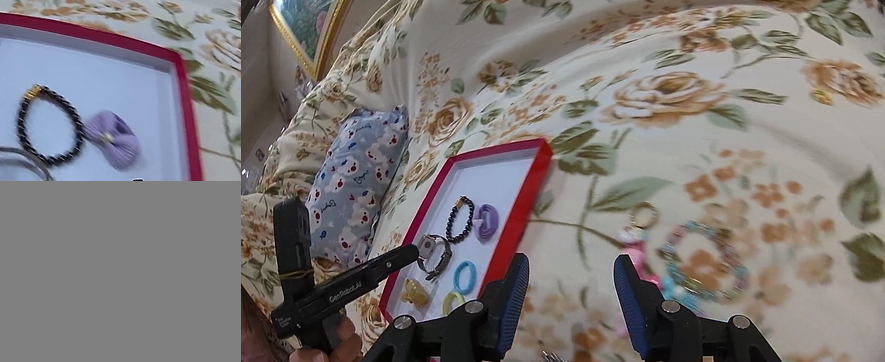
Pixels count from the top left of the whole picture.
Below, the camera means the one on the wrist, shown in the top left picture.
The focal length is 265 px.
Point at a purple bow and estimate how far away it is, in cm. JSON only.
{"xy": [116, 138], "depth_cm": 20.5}
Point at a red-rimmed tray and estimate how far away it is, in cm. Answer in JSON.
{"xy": [151, 88], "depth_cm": 26.4}
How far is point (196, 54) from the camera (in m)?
0.321
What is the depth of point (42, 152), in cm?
20.1
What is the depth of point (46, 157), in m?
0.195
